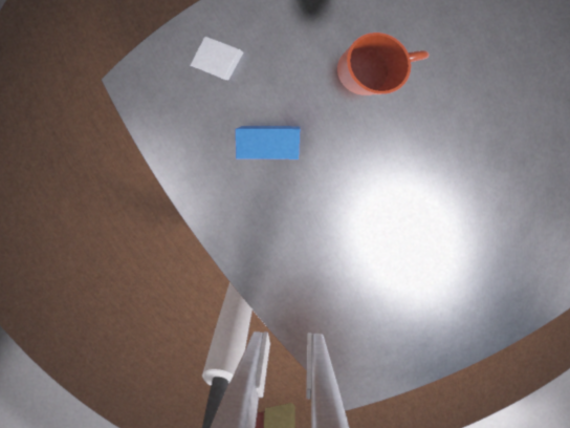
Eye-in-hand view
| the block at column 216, row 58 depth along approach from the jaw tips | 25.6 cm |
| jaw tip to the spot at column 342, row 93 distance | 30.3 cm |
| range to the mug | 27.8 cm |
| left or right from the jaws to the mug | Right |
| the block at column 216, row 58 left/right from fingers | Left: 10.3 cm |
